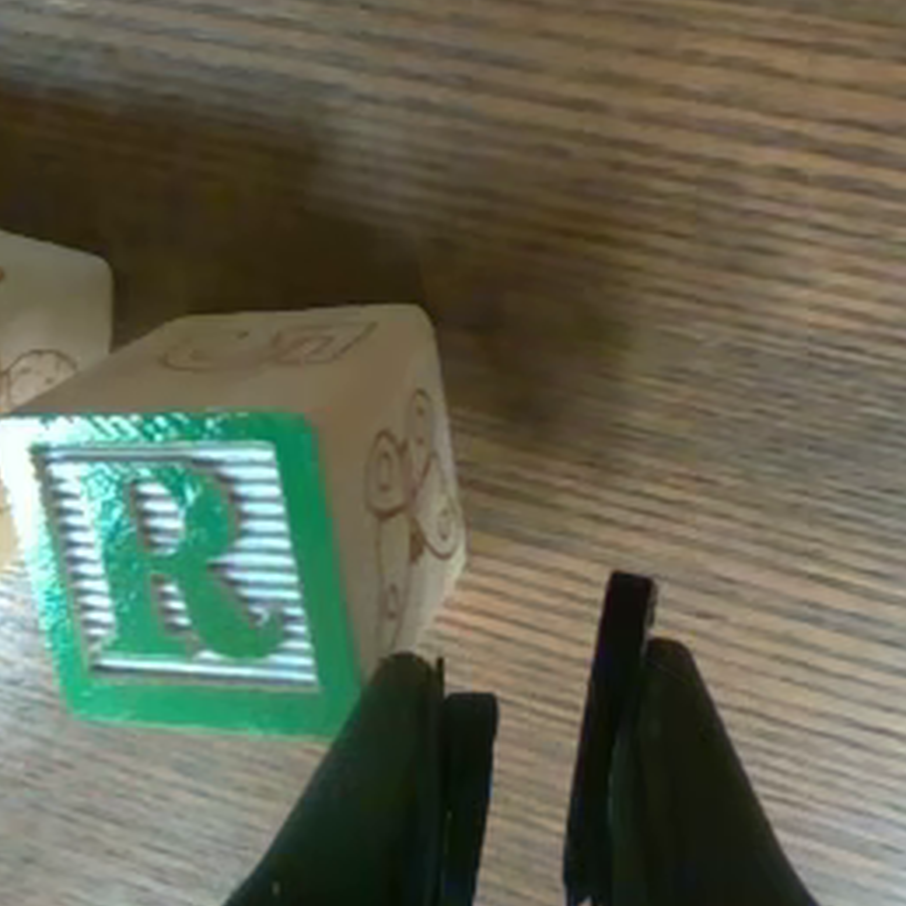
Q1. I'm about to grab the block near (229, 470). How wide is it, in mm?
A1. 40 millimeters.

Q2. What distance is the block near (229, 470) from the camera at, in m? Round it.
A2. 0.09 meters.

